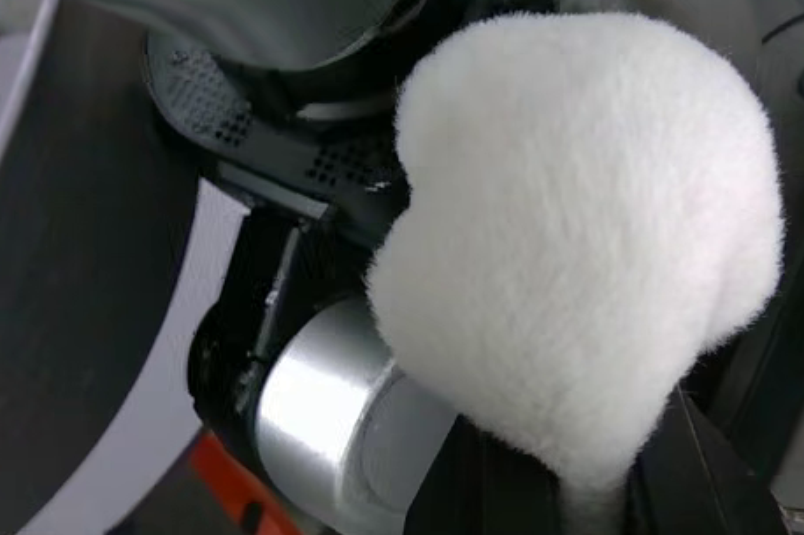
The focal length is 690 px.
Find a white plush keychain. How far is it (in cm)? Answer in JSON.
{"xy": [574, 239], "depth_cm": 5.9}
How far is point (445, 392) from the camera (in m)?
0.070
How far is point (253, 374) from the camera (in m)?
0.246
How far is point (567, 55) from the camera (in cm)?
6.3
